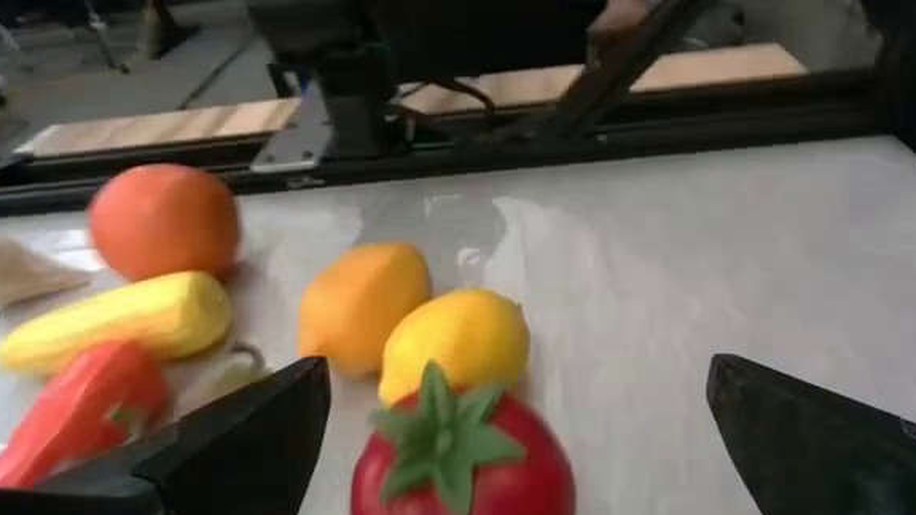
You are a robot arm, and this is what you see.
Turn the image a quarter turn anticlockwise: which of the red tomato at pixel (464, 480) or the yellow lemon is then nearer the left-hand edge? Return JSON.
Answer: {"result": "the yellow lemon"}
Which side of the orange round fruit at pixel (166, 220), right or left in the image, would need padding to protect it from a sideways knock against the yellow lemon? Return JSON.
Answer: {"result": "right"}
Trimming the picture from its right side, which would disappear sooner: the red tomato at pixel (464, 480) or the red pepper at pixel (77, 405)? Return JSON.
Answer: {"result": "the red tomato"}
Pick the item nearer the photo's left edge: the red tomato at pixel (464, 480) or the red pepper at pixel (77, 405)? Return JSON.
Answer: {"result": "the red pepper"}
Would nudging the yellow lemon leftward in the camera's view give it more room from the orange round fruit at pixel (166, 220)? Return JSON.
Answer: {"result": "no"}
